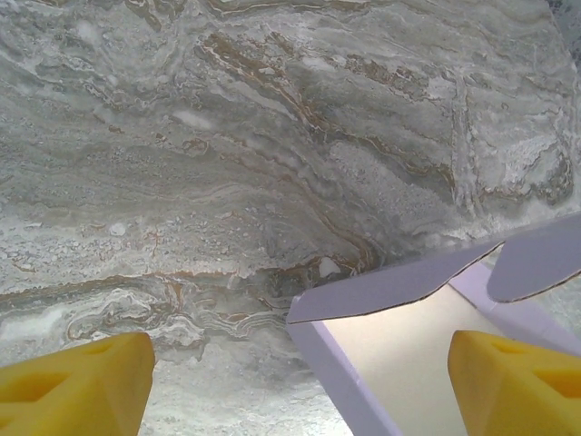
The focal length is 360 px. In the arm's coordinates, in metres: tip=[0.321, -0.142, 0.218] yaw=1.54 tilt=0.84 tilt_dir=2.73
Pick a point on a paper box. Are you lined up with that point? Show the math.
Paper box: at (372, 333)
Going straight down, the gripper lands at: (198, 341)
Offset right in the picture ≈ 0.131 m
Offset up in the picture ≈ 0.006 m
Picture right, in the arm's axes = (cos(yaw), sin(yaw)) = (cos(1.54), sin(1.54)) = (0.031, 1.000)
Picture up, in the arm's axes = (-sin(yaw), cos(yaw)) = (-1.000, 0.031)
Move = offset right × picture right + offset up × picture up = 0.131 × (0.031, 1.000) + 0.006 × (-1.000, 0.031) = (-0.002, 0.131) m
New position = tip + move = (0.321, -0.142) + (-0.002, 0.131) = (0.319, -0.011) m
Length of the move = √((-0.002)² + 0.131²) = 0.131 m
Lined up (within 0.02 m)? 0.131 ≥ 0.02, so no
